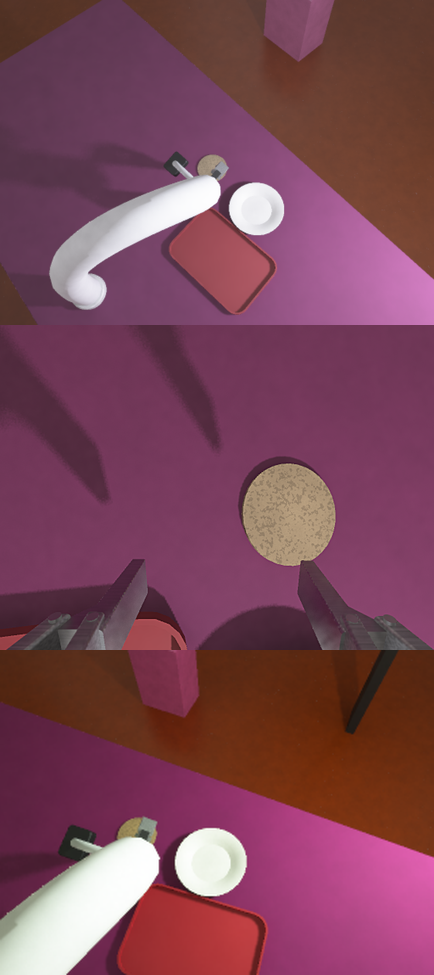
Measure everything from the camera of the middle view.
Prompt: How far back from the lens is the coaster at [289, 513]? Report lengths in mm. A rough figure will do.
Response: approx. 208 mm

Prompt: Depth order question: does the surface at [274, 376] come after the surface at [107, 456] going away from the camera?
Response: yes

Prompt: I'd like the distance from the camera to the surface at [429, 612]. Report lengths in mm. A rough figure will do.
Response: approx. 232 mm

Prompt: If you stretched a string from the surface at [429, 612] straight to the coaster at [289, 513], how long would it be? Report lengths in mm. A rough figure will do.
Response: approx. 183 mm

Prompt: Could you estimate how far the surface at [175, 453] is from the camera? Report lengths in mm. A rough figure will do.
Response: approx. 198 mm

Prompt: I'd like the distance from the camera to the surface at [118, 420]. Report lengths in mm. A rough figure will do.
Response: approx. 191 mm

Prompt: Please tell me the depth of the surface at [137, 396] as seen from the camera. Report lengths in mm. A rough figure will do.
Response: approx. 196 mm

